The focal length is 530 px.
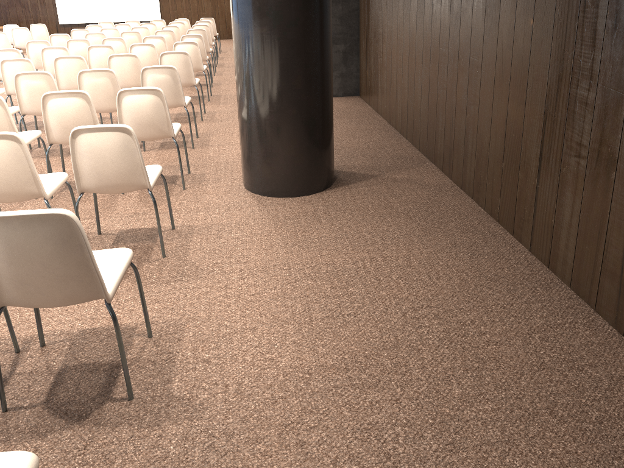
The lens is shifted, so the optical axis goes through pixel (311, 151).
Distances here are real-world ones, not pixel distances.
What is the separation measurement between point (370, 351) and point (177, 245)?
1616mm

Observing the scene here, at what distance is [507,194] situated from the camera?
3575mm

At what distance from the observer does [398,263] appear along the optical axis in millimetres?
3237

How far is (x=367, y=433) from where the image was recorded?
79.7 inches

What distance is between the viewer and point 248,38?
3.98 m

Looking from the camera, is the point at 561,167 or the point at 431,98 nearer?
the point at 561,167

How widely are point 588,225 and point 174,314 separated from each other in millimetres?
2186

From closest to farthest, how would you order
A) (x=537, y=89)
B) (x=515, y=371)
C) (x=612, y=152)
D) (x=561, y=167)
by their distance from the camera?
(x=515, y=371) → (x=612, y=152) → (x=561, y=167) → (x=537, y=89)

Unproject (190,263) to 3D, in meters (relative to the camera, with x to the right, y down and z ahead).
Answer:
(-0.75, 0.69, 3.31)

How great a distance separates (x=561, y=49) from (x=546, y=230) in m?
1.04

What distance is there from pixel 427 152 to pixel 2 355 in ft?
12.4

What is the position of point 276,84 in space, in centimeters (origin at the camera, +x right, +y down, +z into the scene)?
(-26, -50, 401)

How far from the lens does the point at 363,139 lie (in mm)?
5796

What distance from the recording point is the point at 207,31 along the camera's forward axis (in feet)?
36.3

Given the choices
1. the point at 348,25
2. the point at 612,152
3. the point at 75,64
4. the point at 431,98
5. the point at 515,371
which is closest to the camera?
the point at 515,371

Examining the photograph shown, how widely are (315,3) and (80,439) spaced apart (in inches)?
119

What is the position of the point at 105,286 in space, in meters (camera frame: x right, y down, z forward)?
(-0.81, 0.53, 2.09)

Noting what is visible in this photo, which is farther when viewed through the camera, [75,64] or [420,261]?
[75,64]

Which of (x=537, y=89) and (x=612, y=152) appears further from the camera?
(x=537, y=89)

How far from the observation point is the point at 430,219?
12.6 ft

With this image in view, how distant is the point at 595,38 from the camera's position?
8.48 ft

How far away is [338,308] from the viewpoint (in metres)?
2.81

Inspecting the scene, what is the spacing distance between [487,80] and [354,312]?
1.95m
